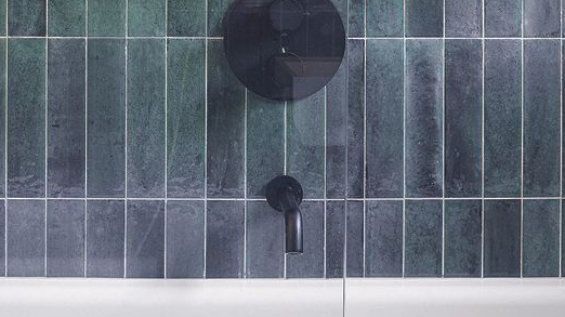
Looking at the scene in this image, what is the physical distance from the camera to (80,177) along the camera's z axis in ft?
4.71

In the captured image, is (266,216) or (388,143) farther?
(388,143)

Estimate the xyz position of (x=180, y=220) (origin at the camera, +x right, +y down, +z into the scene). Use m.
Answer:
(-0.14, 0.09, 1.44)

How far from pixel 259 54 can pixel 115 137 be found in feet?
0.76

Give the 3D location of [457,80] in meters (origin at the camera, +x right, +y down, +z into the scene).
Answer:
(0.37, -0.17, 2.21)

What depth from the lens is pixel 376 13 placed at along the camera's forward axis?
2183mm

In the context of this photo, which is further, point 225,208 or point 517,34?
point 517,34

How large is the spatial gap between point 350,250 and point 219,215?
81 centimetres

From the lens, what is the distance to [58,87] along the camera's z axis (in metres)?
1.43

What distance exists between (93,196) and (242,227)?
0.21 meters

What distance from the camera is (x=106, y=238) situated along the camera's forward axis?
1.45m

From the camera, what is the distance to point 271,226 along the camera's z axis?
147 centimetres

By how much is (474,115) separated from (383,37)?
257mm

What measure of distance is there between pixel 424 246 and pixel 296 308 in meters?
0.80

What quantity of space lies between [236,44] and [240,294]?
35cm

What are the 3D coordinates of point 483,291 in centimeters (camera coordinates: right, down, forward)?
(42, 28, 217)

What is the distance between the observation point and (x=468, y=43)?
220 centimetres

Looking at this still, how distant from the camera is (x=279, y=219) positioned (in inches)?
58.0

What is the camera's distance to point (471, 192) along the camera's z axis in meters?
2.24

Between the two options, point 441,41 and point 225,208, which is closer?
point 225,208

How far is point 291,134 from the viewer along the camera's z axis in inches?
57.3
